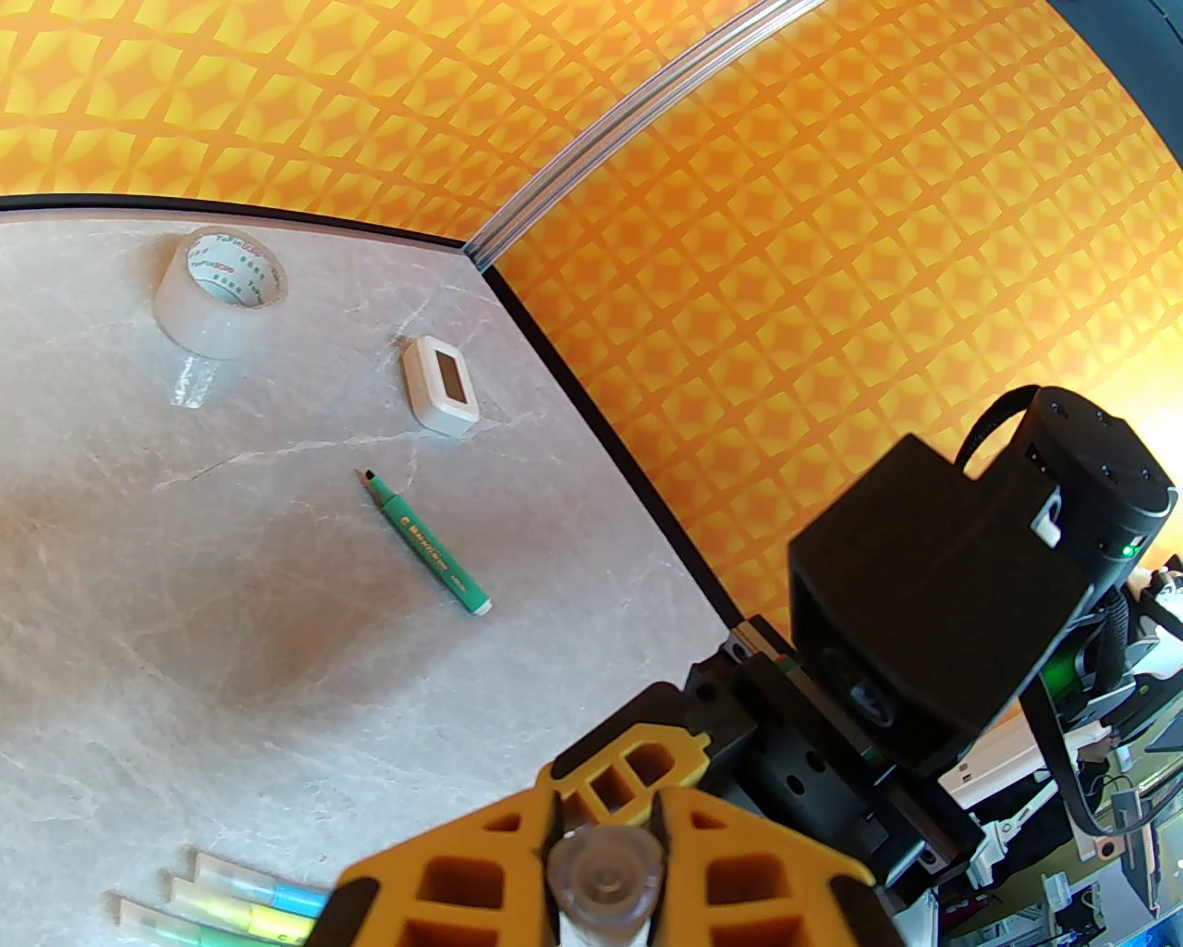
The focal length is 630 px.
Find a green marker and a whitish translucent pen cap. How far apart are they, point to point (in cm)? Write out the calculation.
Green marker: pixel (396, 508), depth ~ 39.6 cm
Whitish translucent pen cap: pixel (232, 879), depth ~ 19.0 cm
Gap in the image plane ~ 15.9 cm
Depth gap = 39.6 - 19.0 = 20.6 cm
Total distance = sqrt(gap in the image plane**2 + depth gap**2) = sqrt(15.9**2 + 20.6**2) = 26.0 cm
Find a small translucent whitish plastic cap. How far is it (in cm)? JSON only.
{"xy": [605, 869], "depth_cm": 6.7}
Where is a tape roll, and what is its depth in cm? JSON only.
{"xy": [215, 311], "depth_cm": 31.1}
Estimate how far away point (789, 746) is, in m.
0.148
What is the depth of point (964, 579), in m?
0.080
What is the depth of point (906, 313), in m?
0.633
